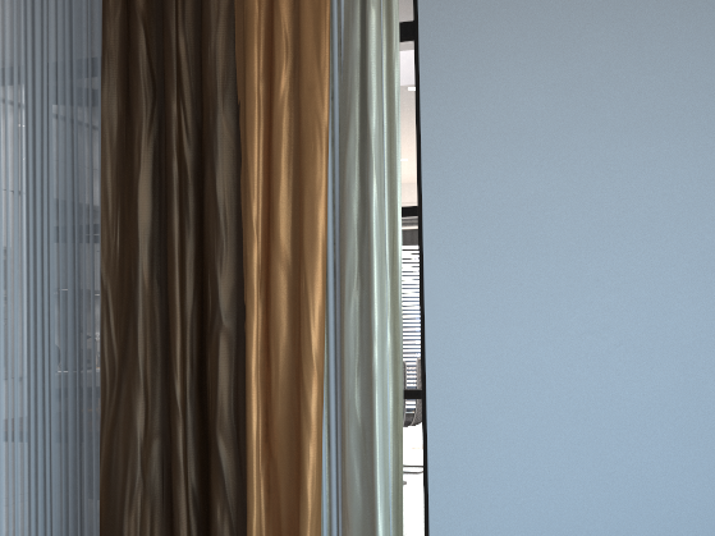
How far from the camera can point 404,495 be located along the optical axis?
3174 mm

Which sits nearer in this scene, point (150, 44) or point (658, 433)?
point (658, 433)

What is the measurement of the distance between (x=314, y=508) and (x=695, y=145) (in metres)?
1.30

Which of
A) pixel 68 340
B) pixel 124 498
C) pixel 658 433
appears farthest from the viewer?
pixel 68 340

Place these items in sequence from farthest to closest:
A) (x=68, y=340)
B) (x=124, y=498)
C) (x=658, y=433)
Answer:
1. (x=68, y=340)
2. (x=124, y=498)
3. (x=658, y=433)

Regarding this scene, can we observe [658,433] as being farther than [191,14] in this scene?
No

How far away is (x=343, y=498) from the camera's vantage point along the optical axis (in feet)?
9.58

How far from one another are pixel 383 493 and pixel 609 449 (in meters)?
0.57

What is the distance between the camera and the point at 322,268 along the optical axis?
2925mm

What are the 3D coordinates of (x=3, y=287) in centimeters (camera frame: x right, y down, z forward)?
(-105, 6, 332)

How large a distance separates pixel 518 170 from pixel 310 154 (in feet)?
1.76

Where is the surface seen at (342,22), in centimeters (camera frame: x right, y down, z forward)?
(-4, -65, 300)

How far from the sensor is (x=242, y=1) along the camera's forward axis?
10.1 feet

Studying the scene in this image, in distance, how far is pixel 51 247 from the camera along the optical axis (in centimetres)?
326

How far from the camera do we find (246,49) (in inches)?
119

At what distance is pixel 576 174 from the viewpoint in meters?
2.84

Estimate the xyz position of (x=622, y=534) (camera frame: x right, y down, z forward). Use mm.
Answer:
(645, 648, 2767)

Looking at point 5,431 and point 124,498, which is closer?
point 124,498

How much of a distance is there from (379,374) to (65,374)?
3.23 feet

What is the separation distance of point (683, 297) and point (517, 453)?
561 millimetres

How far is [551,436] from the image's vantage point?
112 inches

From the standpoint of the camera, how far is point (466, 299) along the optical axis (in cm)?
292

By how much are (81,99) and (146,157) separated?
1.18 ft
